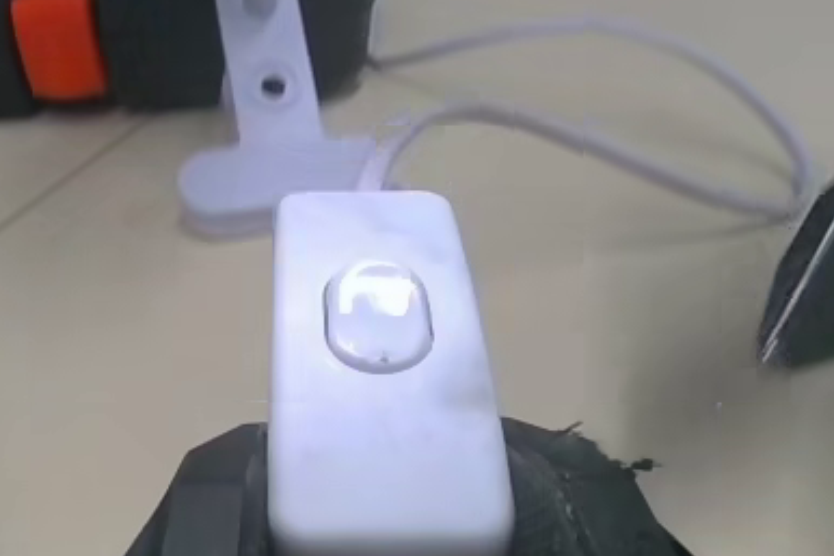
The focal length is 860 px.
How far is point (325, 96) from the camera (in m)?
0.352
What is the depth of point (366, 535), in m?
0.078
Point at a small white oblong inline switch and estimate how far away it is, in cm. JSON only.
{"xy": [377, 301], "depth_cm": 9.4}
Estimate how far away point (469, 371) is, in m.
0.090
